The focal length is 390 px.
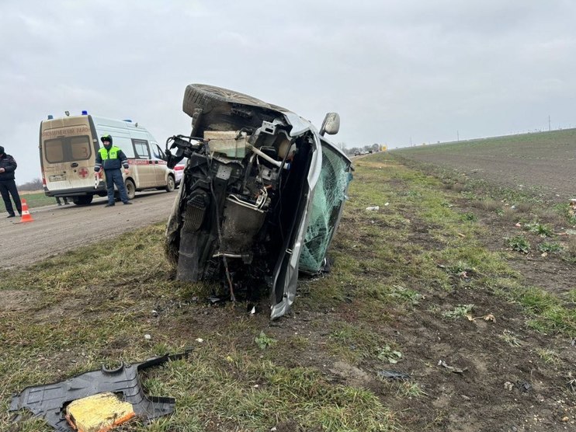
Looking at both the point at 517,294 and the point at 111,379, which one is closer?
the point at 111,379

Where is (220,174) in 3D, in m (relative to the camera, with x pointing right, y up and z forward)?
(-0.52, 0.32, 3.04)

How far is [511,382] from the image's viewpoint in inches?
102

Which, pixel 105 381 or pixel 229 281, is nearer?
pixel 105 381

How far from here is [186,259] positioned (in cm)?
352

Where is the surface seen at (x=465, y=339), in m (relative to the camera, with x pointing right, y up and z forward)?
(1.44, -1.00, 3.18)

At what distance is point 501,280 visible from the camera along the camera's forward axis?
4473 mm

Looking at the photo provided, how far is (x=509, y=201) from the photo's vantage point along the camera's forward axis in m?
10.2

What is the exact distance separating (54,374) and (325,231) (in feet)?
9.02

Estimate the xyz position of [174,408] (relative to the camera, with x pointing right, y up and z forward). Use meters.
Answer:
(-0.60, -1.02, 2.08)

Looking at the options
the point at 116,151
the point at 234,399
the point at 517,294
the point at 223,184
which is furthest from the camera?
the point at 116,151

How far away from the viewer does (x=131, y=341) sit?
275 centimetres

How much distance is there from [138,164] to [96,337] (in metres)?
10.2

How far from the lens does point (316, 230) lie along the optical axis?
3.96m

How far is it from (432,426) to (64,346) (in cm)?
236

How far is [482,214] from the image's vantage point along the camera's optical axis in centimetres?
852

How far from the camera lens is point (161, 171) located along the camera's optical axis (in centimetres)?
1352

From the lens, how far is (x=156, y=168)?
1321cm

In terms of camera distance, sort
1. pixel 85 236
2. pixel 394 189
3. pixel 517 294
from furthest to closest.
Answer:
pixel 394 189, pixel 85 236, pixel 517 294

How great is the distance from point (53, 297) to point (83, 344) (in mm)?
1068

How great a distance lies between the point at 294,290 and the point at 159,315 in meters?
1.15

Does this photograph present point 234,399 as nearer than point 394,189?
Yes

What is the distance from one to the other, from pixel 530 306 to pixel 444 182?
13.3 m
